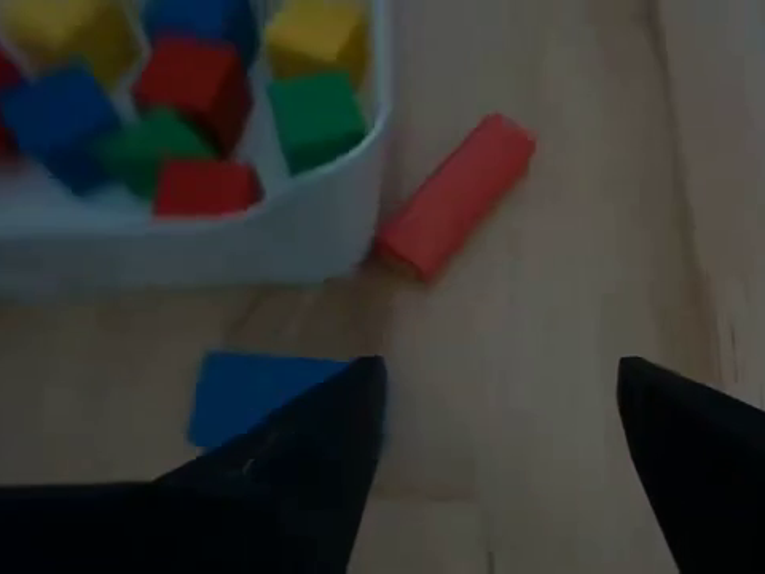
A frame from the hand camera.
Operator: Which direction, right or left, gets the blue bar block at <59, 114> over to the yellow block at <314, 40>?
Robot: right
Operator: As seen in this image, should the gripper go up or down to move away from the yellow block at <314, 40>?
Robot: down
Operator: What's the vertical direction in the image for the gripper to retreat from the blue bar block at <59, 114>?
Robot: down
